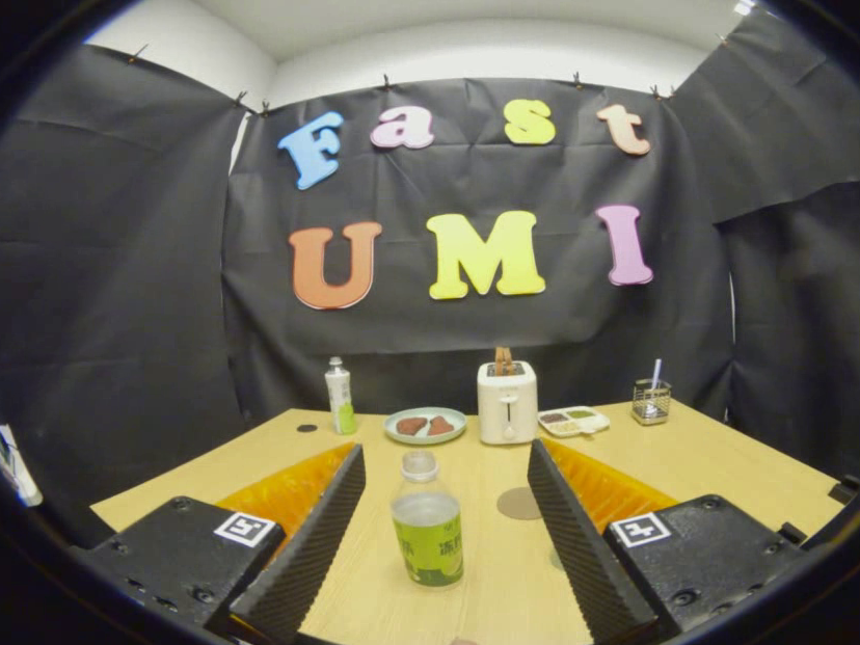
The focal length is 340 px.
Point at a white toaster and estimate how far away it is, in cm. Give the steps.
Position in the image: (507, 403)
Edge pixels: (478, 404), (536, 401)
Size in the image = √((536 - 478)² + (404 - 401)²) = 58 px
Real size ≈ 12.0 cm
Depth = focal length · real size / size in the image = 340 · 12.0 / 58 = 70.3 cm
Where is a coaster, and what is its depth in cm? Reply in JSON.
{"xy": [519, 503], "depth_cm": 40.8}
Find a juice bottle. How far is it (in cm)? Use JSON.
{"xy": [427, 521], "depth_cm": 21.4}
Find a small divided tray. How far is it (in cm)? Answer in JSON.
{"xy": [573, 421], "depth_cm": 71.1}
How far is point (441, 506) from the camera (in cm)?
22.4
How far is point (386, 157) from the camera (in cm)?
102.3
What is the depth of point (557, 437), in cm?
65.4
